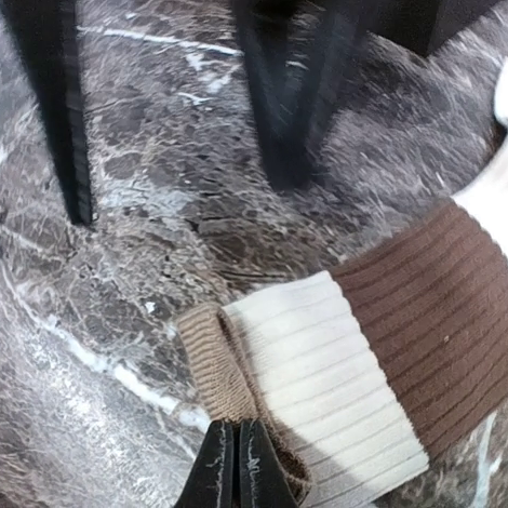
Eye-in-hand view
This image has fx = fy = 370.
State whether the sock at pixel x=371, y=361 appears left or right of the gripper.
Going by the photo, right.

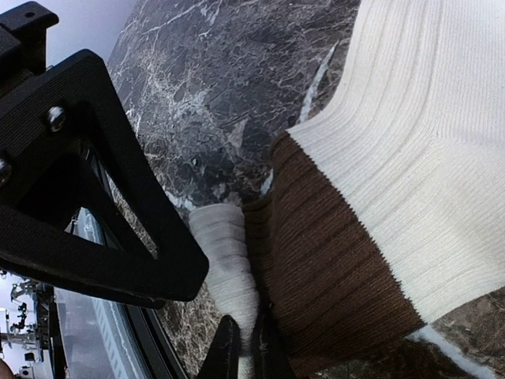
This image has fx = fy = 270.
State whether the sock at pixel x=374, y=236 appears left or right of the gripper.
Going by the photo, right.

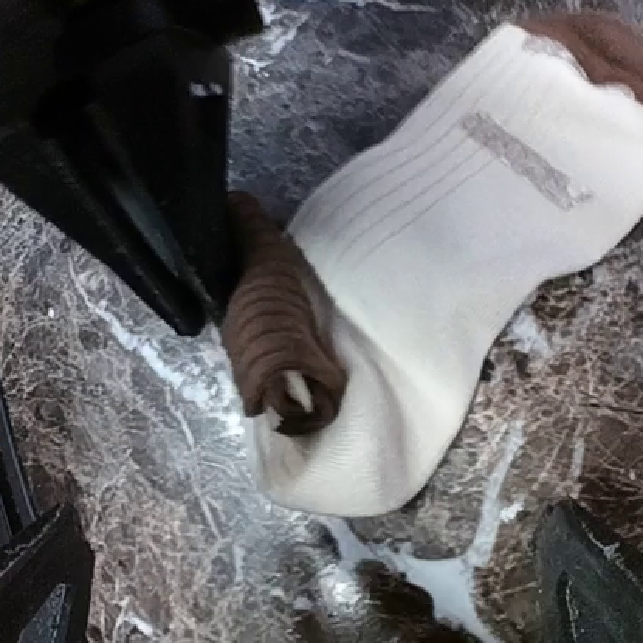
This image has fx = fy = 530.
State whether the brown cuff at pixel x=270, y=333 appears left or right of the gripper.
Going by the photo, left.

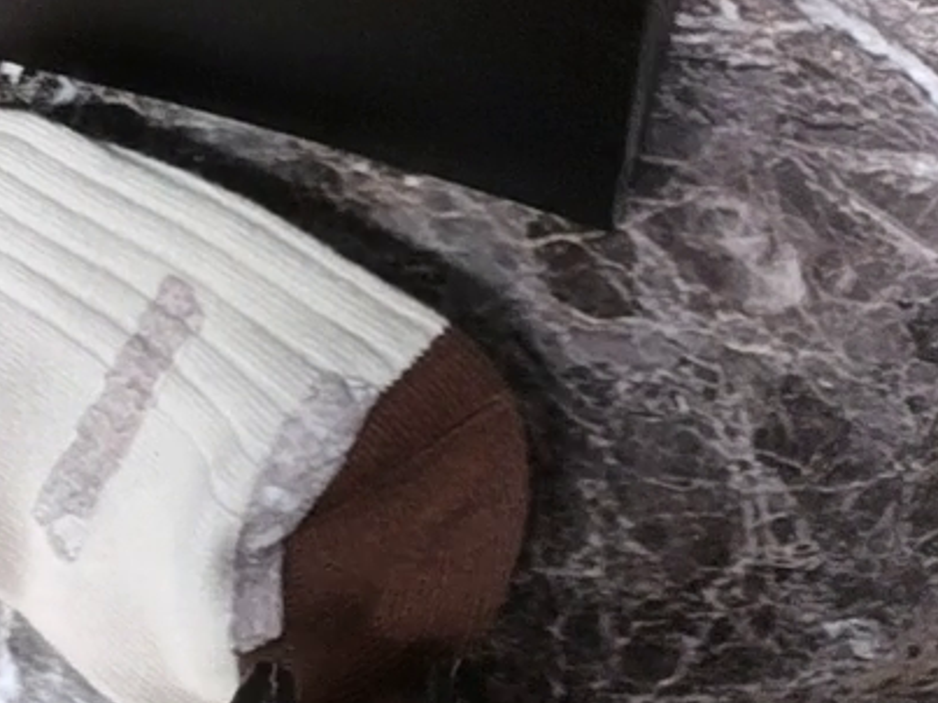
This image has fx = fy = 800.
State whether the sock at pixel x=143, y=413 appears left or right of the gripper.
Going by the photo, left.

